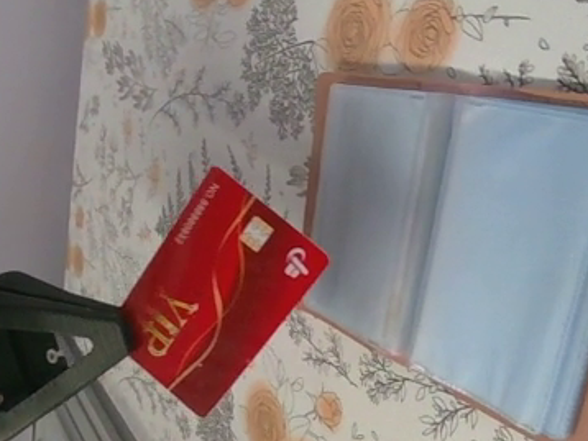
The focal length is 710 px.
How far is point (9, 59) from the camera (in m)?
0.59
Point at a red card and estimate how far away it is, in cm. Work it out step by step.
Location: (234, 271)
Edges: (157, 251), (268, 338)
Size in the image = sqrt((268 - 157)^2 + (338 - 251)^2) = 141 px
Physical size: about 5.3 cm
Distance from the camera = focal length * physical size / size in the image = 710 * 5.3 / 141 = 26.7 cm
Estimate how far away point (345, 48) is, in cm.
29.3
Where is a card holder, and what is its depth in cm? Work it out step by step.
Location: (500, 194)
Edges: (497, 418), (528, 90)
Size in the image = sqrt((528 - 497)^2 + (418 - 90)^2) = 329 px
Physical size: about 10.2 cm
Distance from the camera = focal length * physical size / size in the image = 710 * 10.2 / 329 = 22.0 cm
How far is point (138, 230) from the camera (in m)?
0.50
